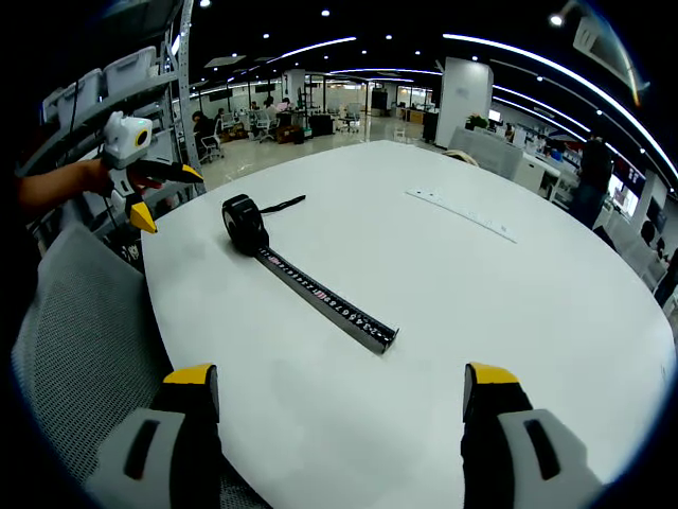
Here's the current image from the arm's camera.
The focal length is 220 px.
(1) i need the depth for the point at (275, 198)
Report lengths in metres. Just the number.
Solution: 0.494
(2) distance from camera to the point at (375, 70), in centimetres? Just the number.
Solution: 463.6
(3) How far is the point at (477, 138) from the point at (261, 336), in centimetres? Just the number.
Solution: 133.7
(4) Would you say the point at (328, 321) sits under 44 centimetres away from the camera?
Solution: yes
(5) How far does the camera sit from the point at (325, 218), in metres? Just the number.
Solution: 0.420
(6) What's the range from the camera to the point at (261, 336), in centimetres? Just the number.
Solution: 23.3
